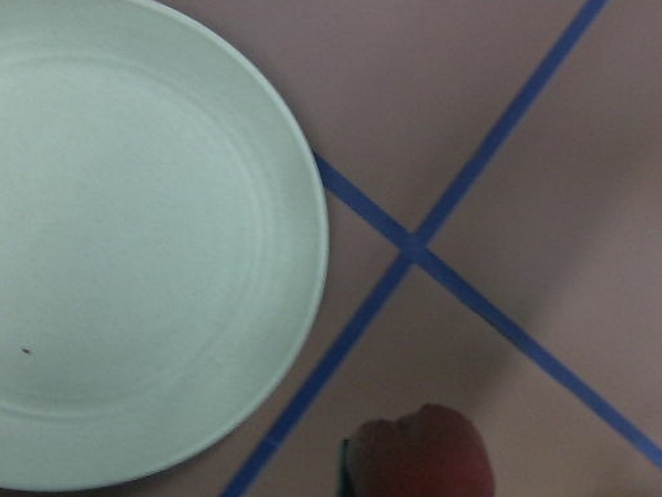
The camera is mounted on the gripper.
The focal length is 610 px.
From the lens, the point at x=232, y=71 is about 252 millimetres away.
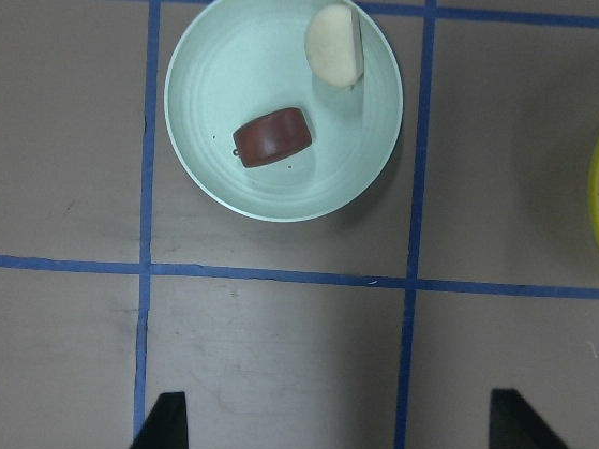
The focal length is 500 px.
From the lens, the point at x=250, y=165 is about 416 millimetres away.
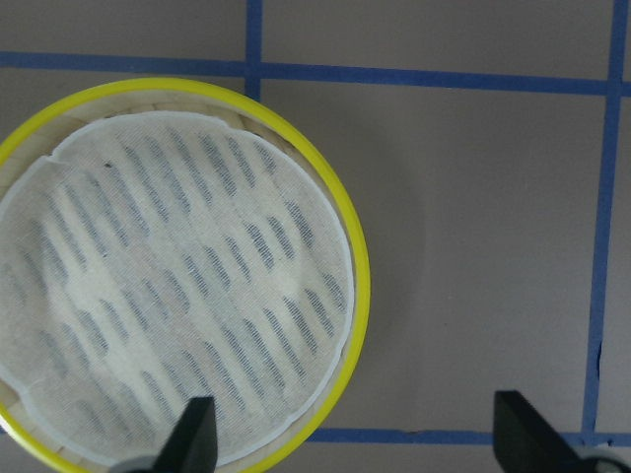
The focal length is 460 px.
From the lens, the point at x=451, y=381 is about 309 millimetres away.
